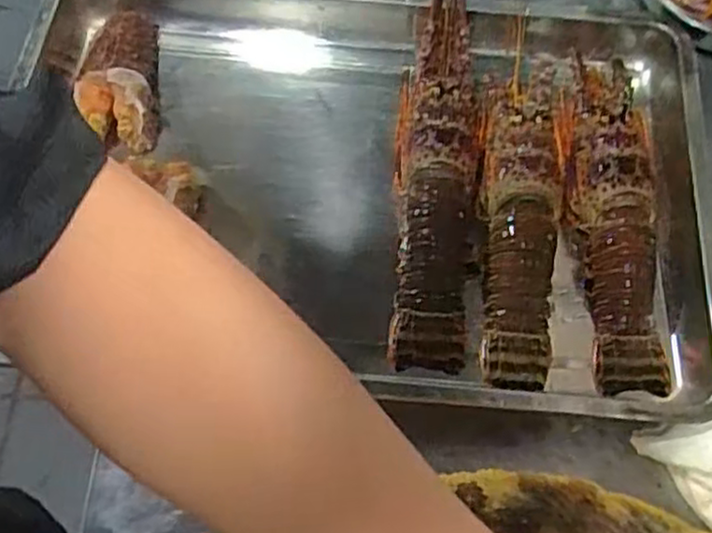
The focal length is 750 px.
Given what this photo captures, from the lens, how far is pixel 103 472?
1.780 ft

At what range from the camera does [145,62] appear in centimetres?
66.7

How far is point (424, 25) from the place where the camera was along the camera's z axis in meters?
0.661

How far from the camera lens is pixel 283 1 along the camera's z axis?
0.683 meters

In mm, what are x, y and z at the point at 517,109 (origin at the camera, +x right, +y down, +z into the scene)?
(133, -129, 612)

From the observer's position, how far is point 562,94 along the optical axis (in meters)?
0.654

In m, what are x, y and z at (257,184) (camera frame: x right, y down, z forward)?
(-0.084, -0.070, 0.648)

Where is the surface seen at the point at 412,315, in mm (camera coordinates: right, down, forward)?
(44, 38, 584)

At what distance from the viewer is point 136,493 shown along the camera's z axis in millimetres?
540

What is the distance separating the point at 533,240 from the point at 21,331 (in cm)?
40.7

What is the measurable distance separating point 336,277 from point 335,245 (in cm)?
3.0

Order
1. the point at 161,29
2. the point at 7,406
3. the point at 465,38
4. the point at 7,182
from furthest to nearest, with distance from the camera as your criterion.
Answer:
the point at 161,29
the point at 465,38
the point at 7,406
the point at 7,182

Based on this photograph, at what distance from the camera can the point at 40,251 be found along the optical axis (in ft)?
0.789

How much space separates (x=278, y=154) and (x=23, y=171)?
0.436 meters

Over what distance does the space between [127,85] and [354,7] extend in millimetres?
214

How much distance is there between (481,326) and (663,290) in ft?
0.510

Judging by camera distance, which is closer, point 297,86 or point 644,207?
point 644,207

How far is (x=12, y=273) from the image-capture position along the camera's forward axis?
240mm

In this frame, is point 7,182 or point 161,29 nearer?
point 7,182

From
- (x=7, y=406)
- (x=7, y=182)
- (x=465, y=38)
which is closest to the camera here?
(x=7, y=182)

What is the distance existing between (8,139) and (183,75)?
481mm

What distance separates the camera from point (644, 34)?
66.0 centimetres

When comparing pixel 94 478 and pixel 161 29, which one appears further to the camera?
pixel 161 29
